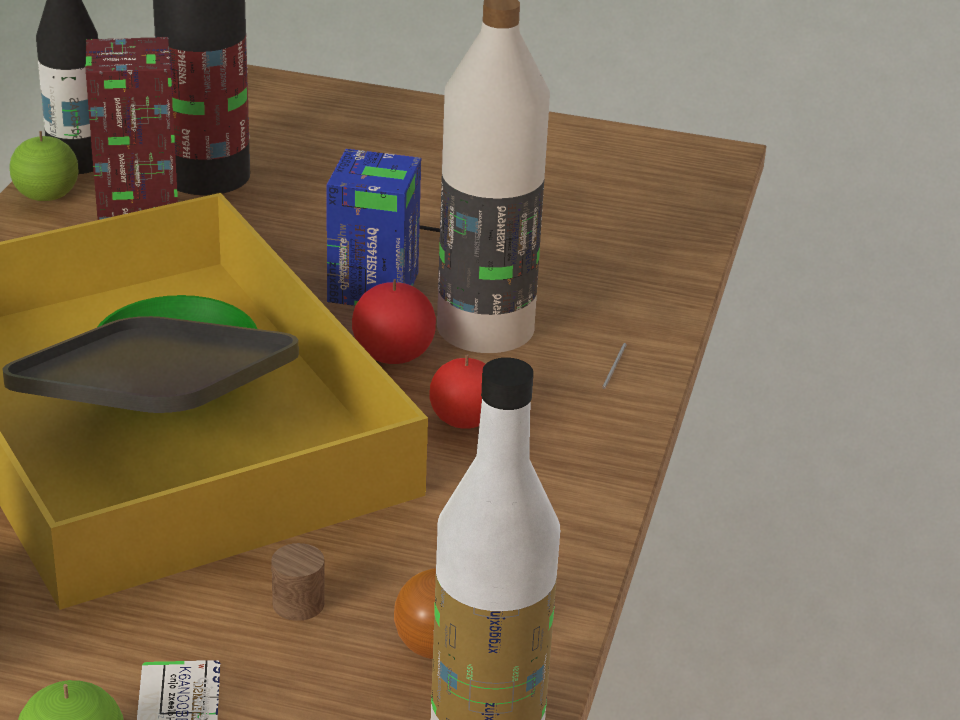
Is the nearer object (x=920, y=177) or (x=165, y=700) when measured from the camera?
(x=165, y=700)

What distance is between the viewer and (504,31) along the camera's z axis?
153.8 centimetres

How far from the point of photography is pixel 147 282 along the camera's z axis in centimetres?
174.5

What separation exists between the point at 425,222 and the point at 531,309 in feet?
0.758

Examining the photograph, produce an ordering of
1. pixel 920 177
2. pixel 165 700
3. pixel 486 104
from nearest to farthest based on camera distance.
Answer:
pixel 165 700 < pixel 486 104 < pixel 920 177

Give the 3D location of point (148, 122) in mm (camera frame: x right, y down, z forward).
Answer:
(-296, -212, 1695)

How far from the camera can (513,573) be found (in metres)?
1.146

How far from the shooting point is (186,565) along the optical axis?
1.410 meters

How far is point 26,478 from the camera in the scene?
1.375 meters

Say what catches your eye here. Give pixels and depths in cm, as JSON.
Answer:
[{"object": "box", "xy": [372, 223], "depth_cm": 168.0}]

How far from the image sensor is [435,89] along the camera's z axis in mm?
3894

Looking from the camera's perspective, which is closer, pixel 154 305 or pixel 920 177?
pixel 154 305

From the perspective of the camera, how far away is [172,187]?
173.4cm

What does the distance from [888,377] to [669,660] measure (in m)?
0.801

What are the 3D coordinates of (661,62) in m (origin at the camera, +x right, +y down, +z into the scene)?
(0.387, -0.635, 4.049)

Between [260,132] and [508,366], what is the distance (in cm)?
96.5

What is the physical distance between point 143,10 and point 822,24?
59.41 inches

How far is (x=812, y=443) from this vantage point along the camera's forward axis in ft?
9.528
